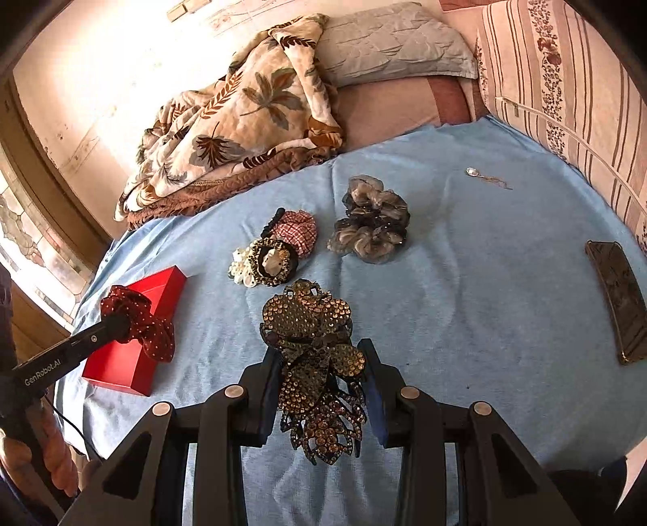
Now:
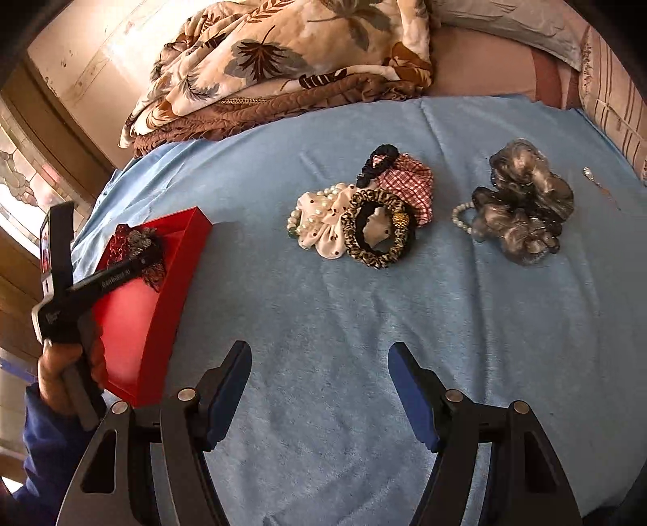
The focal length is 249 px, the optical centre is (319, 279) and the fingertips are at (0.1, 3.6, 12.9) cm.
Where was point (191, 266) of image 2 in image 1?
[171, 305]
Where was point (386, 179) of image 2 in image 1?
[277, 231]
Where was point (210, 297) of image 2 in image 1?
[184, 322]
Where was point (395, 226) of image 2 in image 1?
[281, 259]
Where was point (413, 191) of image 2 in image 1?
[292, 235]
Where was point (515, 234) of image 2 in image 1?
[361, 243]
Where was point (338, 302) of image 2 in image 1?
[252, 311]
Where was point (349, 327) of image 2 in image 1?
[257, 323]
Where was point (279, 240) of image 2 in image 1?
[225, 281]
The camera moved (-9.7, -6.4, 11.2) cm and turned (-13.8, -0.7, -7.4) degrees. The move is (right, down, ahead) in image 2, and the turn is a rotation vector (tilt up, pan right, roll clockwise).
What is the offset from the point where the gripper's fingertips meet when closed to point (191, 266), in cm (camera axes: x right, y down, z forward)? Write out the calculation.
In image 1: (171, 305)
Lens distortion: noticeable, but triangulation still works here
With the camera's turn undone = (171, 305) rotated by (13.8, 0.7, 7.4) degrees = (175, 226)
Shift in y = 226 - 266 = -40 px
Pixels from centre = 226 - 279 = -53 px
Depth = (focal length * move down - pixels from centre * move ahead) / shift = (249 * (-6.4) - (-53) * 11.2) / (-40) = (-1593.6 - (-593.6)) / (-40) = -1000 / (-40) = 25.0 cm
Right of the camera ~ -14.3 cm
Down from the camera ~ -1.4 cm
Offset = (right, down, depth) - fingertips = (-14.3, -1.4, 25.0) - (0.1, 3.6, 12.9) = (-14.4, -5.0, 12.1) cm
Between the fingers? no
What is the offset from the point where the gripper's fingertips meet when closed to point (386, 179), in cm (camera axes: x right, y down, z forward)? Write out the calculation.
In image 1: (277, 231)
Lens distortion: too large to triangulate
Depth by eye ~ 19.2 cm
Right of the camera ~ 5.7 cm
Down from the camera ~ -8.3 cm
Offset = (right, down, depth) - fingertips = (5.7, -8.3, 19.2) - (0.1, 3.6, 12.9) = (5.6, -11.9, 6.3) cm
Between the fingers? no
